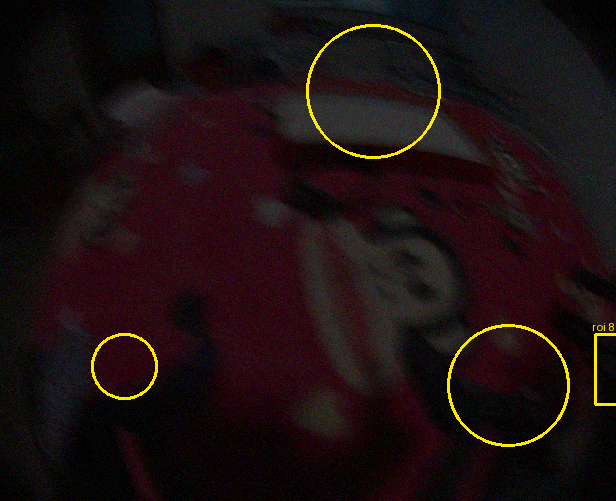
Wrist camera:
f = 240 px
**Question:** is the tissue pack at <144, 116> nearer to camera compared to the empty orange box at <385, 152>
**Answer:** No.

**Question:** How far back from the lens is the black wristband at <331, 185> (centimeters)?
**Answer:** Its depth is about 21 cm.

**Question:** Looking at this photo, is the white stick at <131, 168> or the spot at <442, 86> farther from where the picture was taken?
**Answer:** I'd go with the spot at <442, 86>.

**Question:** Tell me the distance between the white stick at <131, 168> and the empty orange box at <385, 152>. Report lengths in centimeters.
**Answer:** It's about 33 cm.

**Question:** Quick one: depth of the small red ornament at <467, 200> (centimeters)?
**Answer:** It's 21 cm away.

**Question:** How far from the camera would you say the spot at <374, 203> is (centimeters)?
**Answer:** It's roughly 20 cm from the lens.

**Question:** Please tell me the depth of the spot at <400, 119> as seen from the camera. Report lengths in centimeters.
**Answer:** Close to 30 cm.

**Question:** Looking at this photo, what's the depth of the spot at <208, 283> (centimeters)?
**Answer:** It's 16 cm away.

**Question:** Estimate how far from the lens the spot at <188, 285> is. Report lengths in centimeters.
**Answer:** The spot at <188, 285> sits about 16 cm away.

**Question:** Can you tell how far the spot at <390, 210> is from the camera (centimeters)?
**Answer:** Roughly 20 cm.

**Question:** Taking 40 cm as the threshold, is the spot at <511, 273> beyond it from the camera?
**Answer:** No.

